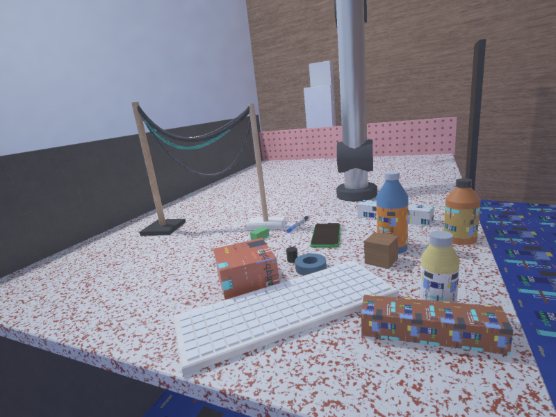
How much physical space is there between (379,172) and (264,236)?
2.589ft

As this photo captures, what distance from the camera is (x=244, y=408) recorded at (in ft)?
1.309

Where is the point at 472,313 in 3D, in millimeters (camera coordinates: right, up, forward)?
(259, -140, 433)

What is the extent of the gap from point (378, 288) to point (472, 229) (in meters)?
0.290

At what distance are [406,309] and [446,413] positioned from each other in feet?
0.440

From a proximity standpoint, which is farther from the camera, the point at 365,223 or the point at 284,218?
the point at 284,218

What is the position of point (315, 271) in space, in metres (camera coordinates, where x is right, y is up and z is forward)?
(0.073, -0.124, 0.644)

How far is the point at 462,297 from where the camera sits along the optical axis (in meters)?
0.532

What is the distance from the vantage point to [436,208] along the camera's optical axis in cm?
92.8

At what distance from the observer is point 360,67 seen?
0.977 metres

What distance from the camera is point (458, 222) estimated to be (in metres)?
0.692

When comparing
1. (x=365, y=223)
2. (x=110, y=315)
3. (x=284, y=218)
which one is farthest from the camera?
(x=284, y=218)

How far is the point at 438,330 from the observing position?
1.410 feet

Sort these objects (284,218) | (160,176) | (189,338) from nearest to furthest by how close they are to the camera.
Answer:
(189,338) → (284,218) → (160,176)

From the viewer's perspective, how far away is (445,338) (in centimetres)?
43.0

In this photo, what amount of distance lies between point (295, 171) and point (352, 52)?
0.749 metres

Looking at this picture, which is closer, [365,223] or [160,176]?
[365,223]

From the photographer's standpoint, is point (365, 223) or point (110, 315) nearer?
point (110, 315)

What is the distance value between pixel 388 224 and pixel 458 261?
0.720 ft

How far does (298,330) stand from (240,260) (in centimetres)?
17.5

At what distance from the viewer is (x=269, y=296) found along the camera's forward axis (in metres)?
0.569

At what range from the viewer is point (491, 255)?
648mm

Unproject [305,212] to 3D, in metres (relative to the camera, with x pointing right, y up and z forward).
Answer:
(0.086, -0.012, 1.023)
